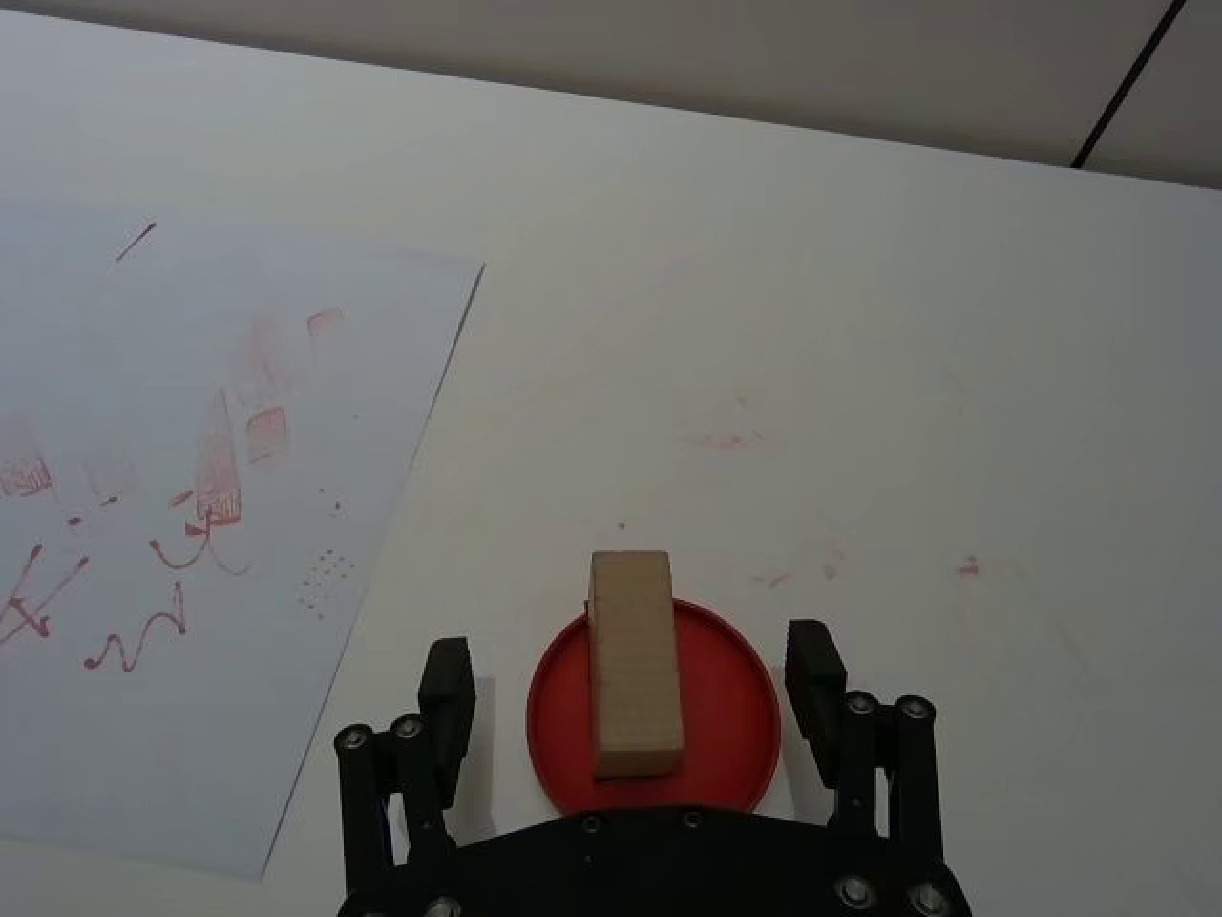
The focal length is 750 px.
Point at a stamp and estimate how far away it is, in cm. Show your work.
Pixel: (631, 661)
Edge pixels: (629, 551), (640, 778)
Apparent span = sqrt((640 - 629)^2 + (778 - 551)^2) = 227 px
True span: about 5.5 cm
Depth = focal length * true span / apparent span = 750 * 5.5 / 227 = 18.2 cm
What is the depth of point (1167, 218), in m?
0.297
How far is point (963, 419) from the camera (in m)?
0.255
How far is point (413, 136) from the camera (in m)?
0.313
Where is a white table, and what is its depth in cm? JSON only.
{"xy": [917, 287], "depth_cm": 28.0}
